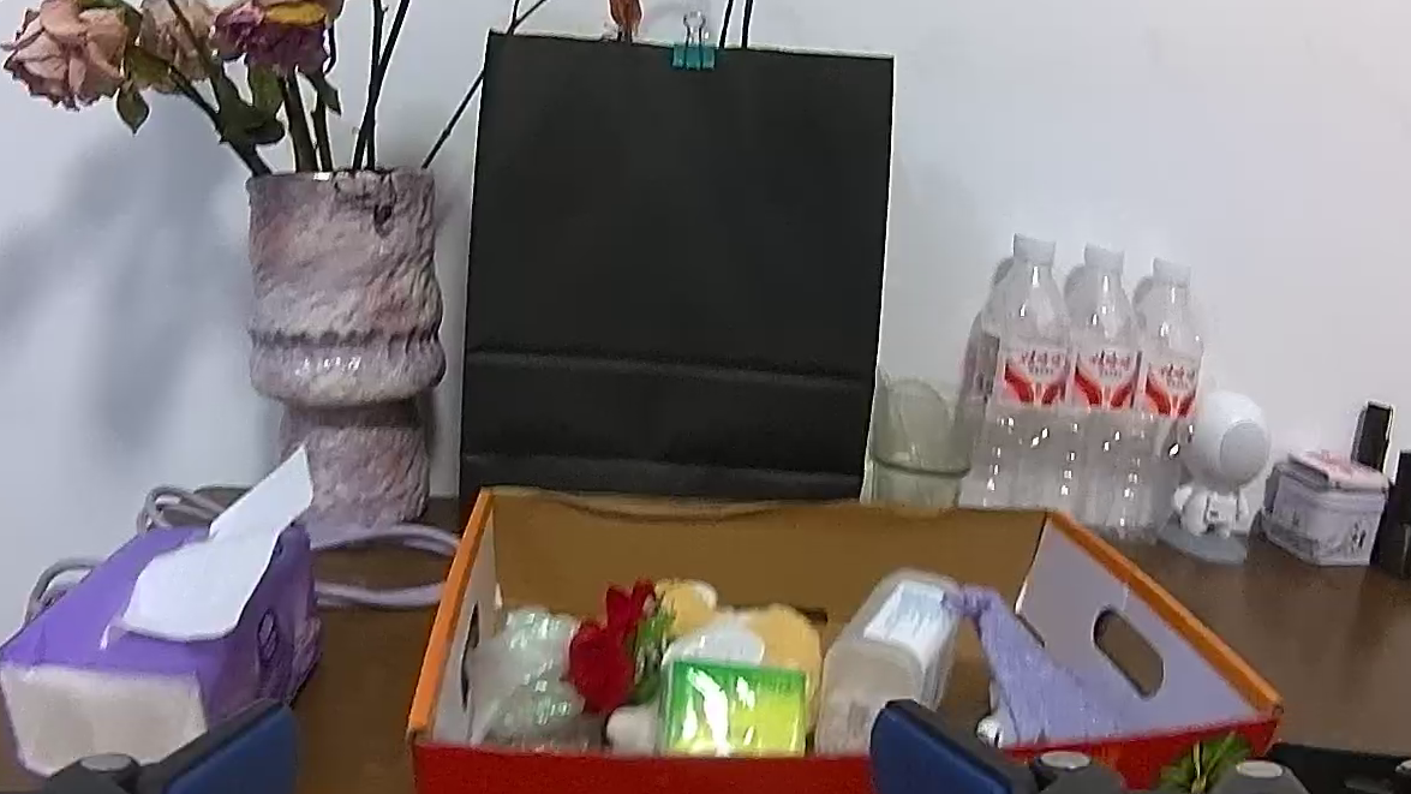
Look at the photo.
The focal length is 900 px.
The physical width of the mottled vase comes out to 5 inches.
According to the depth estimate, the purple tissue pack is 11 inches from the camera.
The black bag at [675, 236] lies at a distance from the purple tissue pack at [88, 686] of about 15 inches.
